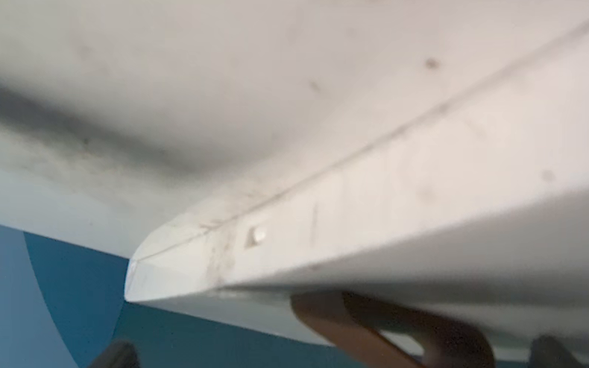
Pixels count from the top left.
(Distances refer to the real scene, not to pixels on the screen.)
distance between the spot at (126, 208) and the spot at (508, 26): 4 in.
less depth (the spot at (282, 238) vs the spot at (206, 234)): The spot at (282, 238).
estimated 3D distance, the spot at (510, 33) to the spot at (282, 238): 2 in.
more distant of the spot at (126, 208) / the spot at (30, 281): The spot at (30, 281).
